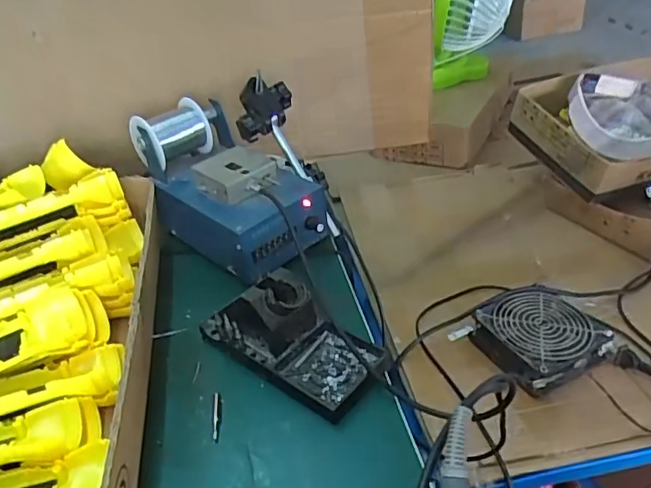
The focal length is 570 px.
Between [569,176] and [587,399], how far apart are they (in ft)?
1.224

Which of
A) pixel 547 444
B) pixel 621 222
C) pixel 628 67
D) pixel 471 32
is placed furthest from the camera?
pixel 471 32

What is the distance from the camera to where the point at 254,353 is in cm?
48.1

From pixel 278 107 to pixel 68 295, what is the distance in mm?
292

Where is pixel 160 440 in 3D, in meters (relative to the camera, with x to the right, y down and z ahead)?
(-0.126, 0.150, 0.432)

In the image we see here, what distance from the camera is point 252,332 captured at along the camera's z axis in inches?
18.80

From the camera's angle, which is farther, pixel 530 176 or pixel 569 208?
pixel 530 176

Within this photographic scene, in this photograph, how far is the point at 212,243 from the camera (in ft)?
1.929

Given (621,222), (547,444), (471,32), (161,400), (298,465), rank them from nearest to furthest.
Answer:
(298,465) < (161,400) < (547,444) < (621,222) < (471,32)

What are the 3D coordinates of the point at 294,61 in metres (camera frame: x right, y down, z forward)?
(-0.038, -0.224, 0.693)

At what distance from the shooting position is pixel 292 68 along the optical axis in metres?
0.724

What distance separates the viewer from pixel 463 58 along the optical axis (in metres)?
1.336

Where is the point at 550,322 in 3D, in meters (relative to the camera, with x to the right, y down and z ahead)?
(0.275, 0.096, 0.691)

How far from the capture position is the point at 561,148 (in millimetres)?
874

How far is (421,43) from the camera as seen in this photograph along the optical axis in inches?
34.41

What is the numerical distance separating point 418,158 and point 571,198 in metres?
0.353

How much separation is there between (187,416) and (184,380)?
47 mm

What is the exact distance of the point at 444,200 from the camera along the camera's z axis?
1.032 meters

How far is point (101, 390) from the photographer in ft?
1.404

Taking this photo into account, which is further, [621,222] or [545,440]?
[621,222]

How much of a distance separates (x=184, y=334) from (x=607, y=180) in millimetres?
635

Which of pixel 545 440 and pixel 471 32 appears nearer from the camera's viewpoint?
pixel 545 440

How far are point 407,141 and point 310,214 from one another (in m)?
0.296
